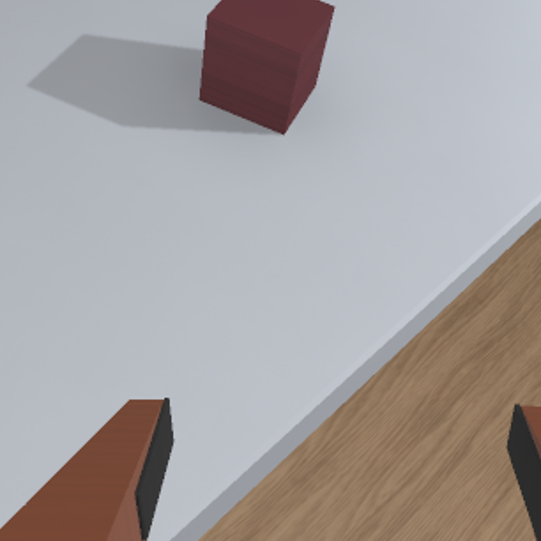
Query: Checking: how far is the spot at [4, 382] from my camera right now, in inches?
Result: ~8.1 in
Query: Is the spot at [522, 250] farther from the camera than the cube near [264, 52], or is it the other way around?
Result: The spot at [522, 250]
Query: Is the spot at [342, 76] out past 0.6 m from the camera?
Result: No
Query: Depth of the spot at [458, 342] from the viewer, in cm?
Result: ~113.7 cm
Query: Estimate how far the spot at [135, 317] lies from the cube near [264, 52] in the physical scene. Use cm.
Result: ~11.1 cm
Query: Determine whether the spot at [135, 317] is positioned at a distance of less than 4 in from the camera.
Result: No
